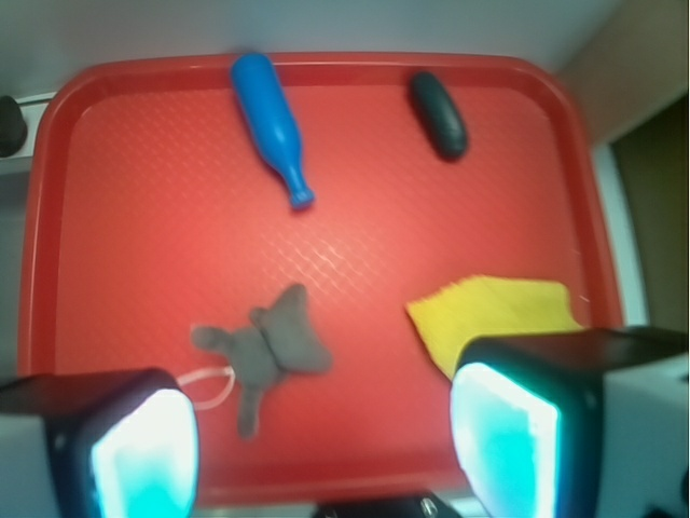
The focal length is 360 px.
What's the z-distance of the blue bottle from the camera? [centimetres] A rough figure will do. Leave out the unit.
23

Set the gripper width for the blue bottle: how wide is it? [centimetres] A rough figure will do. Leave out the unit.
3

